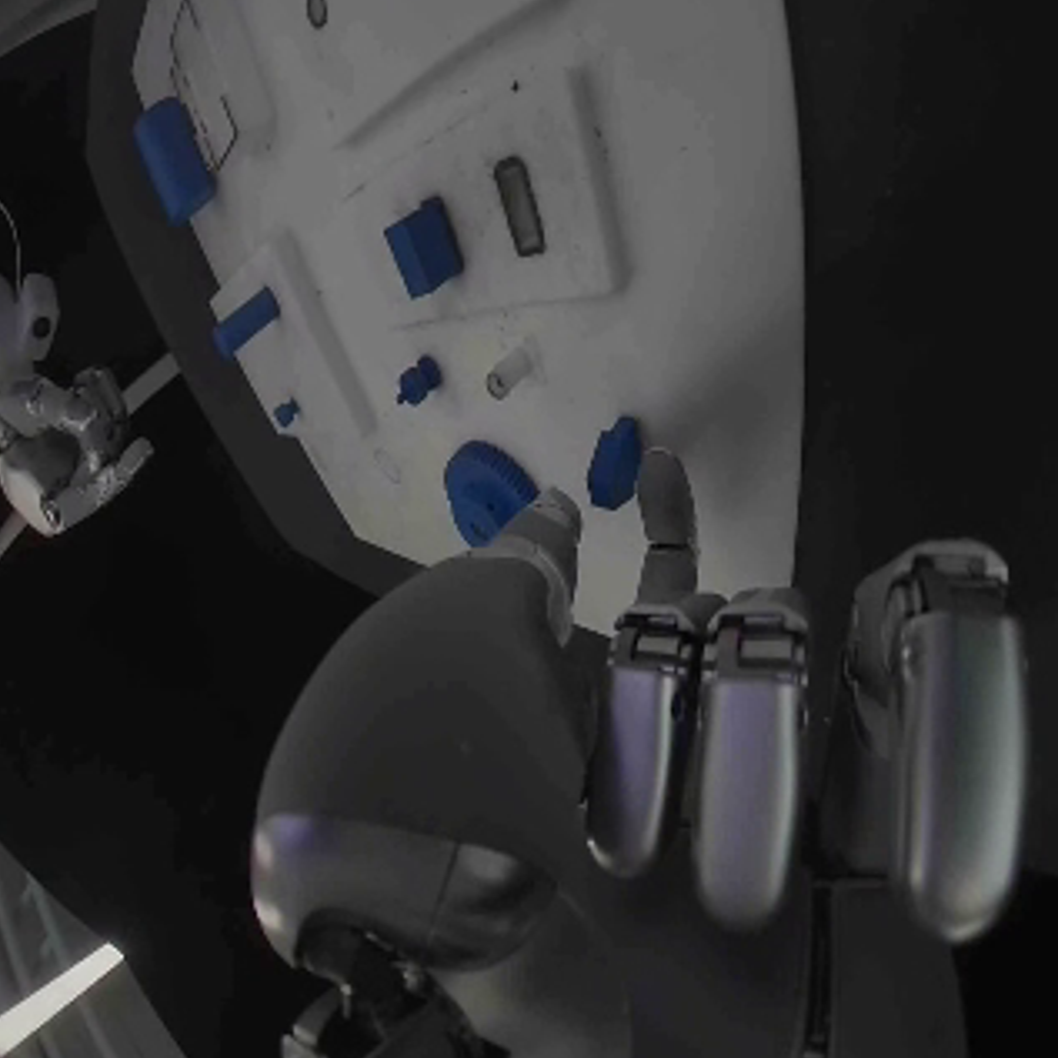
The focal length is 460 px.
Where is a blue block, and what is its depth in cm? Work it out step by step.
Position in the image: (425, 248)
Opposite edges: (411, 213), (440, 285)
Span in pixels = √((440 - 411)² + (285 - 213)²) = 78 px
Physical span ≈ 2.1 cm
Depth = focal length · physical span / span in pixels = 460 · 2.1 / 78 = 12.4 cm
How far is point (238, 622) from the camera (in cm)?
115.7
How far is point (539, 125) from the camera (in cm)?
9.9
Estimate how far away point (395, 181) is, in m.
0.131
